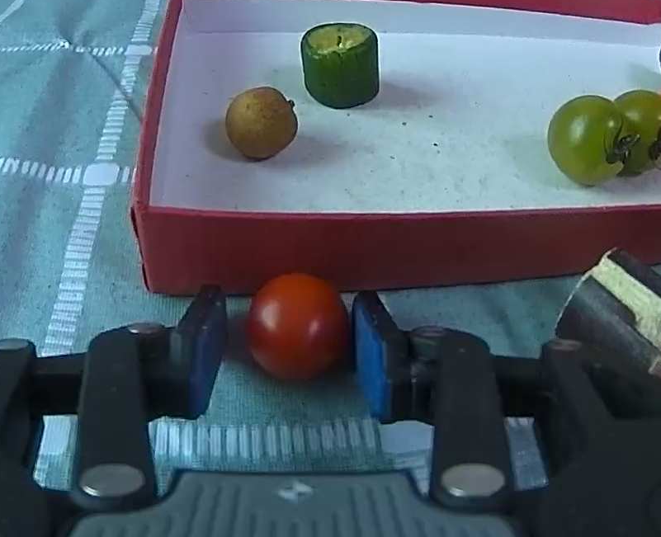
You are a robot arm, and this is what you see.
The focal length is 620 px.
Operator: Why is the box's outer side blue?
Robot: The box's outer side is actually red, not blue.
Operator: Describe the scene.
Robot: A dark gripper with blue pads is positioned around a small round fruit on a patterned cloth. Behind it is a shallow open box with a pale interior holding several pieces of produce. A dark cylindrical piece with a pale strip lies to the right.
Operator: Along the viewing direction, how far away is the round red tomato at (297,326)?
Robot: Depth: 14.7 cm.
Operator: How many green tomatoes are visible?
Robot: Two green tomatoes.
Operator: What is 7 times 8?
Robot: Seven times eight is 56.
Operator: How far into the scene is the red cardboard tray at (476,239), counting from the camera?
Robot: Depth: 17.2 cm.
